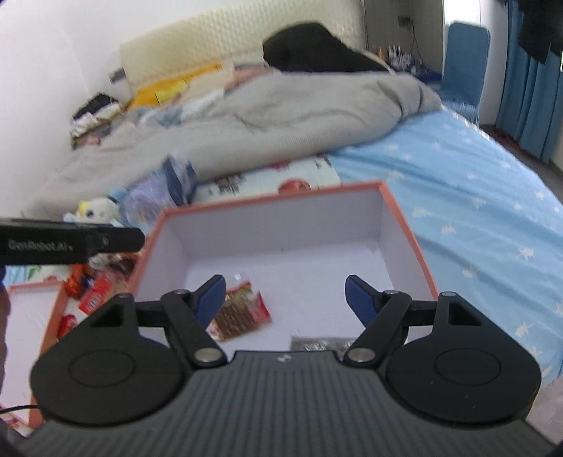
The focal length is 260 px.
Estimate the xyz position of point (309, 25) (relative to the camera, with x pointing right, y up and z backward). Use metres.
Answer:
(0.109, 0.861, -0.936)

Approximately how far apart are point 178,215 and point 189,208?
2.1cm

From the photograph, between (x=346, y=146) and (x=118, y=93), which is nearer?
(x=346, y=146)

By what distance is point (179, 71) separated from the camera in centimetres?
157.5

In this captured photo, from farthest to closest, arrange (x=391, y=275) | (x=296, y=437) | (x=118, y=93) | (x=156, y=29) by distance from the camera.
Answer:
(x=118, y=93) → (x=156, y=29) → (x=391, y=275) → (x=296, y=437)

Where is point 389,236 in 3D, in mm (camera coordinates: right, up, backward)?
(145, -26, -344)

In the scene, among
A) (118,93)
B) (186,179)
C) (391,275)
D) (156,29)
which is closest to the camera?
(391,275)

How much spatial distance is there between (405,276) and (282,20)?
185.1 cm

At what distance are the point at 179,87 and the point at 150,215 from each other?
125.2cm

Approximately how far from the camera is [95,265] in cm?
40.7

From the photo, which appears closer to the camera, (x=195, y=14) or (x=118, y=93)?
(x=195, y=14)

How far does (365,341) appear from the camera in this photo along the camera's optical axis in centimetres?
6.2

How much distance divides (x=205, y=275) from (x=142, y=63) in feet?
6.21

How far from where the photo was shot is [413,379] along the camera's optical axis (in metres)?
0.04

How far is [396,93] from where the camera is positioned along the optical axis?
64.7cm

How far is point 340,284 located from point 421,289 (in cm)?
14.3

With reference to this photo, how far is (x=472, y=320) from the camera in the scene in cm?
6.4

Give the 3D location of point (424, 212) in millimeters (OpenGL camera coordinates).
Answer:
(258, 9, -435)

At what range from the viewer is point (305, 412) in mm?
39

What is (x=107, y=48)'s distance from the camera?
4.604 feet

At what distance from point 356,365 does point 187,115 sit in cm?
103.4

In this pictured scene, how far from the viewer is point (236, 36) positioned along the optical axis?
1.48 meters

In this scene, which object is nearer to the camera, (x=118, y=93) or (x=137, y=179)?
(x=137, y=179)
